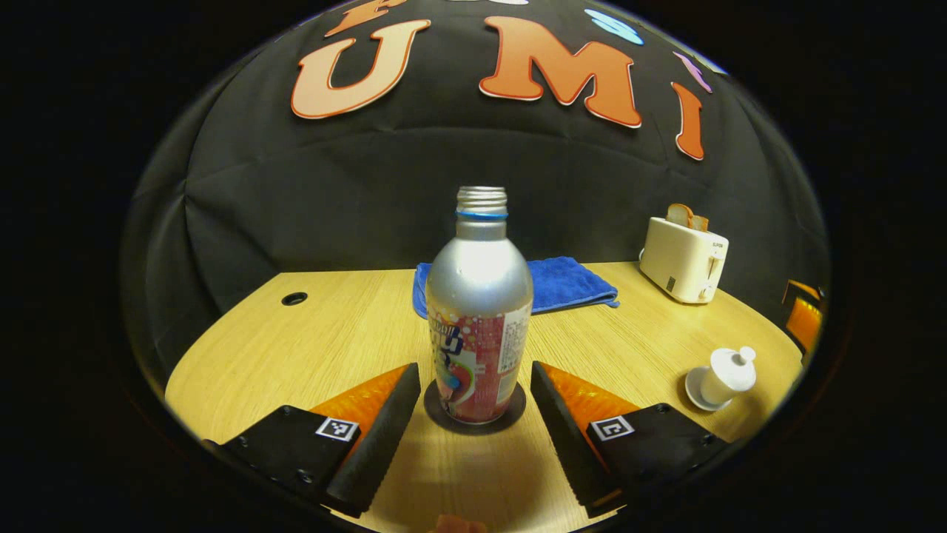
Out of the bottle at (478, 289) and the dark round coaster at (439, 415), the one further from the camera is the dark round coaster.
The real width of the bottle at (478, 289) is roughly 4.7 cm.
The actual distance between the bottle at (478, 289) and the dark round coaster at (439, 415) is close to 12.3 cm.
